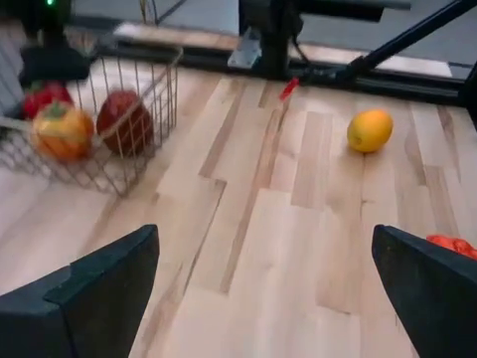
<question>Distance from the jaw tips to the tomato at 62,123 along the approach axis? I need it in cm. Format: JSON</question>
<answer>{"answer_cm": 32.3}</answer>
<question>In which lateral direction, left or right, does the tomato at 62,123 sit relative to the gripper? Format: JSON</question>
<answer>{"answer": "left"}</answer>
